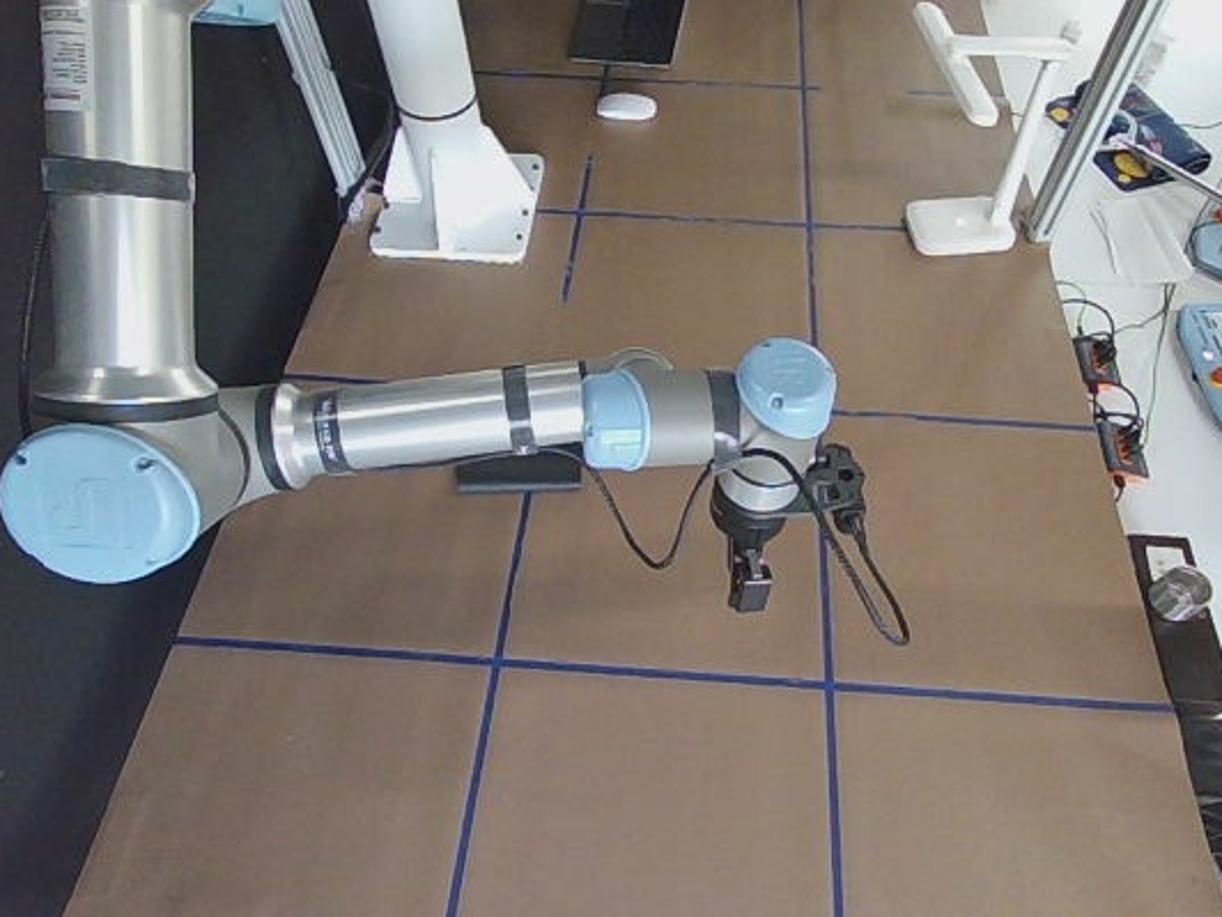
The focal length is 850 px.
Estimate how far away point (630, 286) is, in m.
1.38
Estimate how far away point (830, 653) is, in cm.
102.9
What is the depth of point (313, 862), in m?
0.90
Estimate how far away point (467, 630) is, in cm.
104.8
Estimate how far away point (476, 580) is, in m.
1.08
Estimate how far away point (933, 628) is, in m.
1.05
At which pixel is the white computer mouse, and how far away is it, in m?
(625, 106), 1.631 m
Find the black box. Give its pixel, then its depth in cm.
(1190, 653), 106.8 cm
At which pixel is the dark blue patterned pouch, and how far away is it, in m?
(1133, 120), 1.762 m
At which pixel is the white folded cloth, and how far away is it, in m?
(1135, 240), 1.583 m
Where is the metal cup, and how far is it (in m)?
(1179, 594), 1.084 m
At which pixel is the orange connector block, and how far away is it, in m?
(1117, 424), 1.298 m
